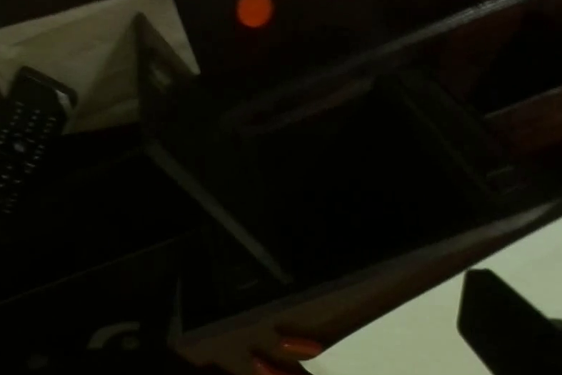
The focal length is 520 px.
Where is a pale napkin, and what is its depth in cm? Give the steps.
Pixel: (81, 48)
Opposite edges: (75, 8), (108, 126)
Size in pixels = sqrt((108 - 75)^2 + (126 - 8)^2) = 123 px
Real size: about 11.4 cm
Depth = focal length * real size / size in pixels = 520 * 11.4 / 123 = 48.2 cm
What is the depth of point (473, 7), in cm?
49.8
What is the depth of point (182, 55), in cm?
49.7
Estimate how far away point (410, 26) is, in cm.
51.4
